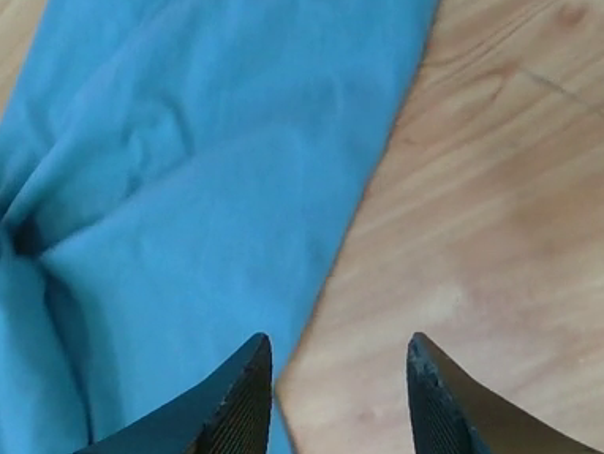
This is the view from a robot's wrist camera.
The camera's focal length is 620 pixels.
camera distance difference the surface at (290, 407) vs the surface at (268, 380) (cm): 15.3
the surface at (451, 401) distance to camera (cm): 10.0
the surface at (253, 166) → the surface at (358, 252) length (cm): 6.4
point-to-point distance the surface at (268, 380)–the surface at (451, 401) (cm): 4.9
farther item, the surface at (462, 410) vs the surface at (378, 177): surface at (378, 177)
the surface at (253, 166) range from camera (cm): 28.6
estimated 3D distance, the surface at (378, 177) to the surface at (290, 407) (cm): 11.7
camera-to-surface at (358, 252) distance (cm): 26.6
